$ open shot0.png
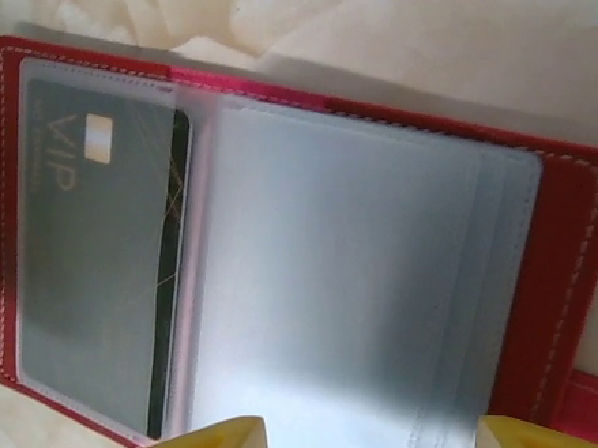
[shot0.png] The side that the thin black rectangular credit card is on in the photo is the left.
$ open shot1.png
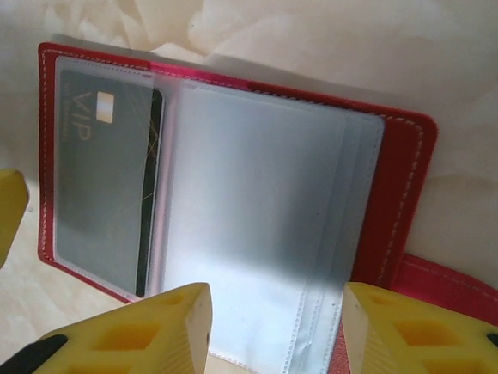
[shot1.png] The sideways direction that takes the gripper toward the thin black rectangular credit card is left.
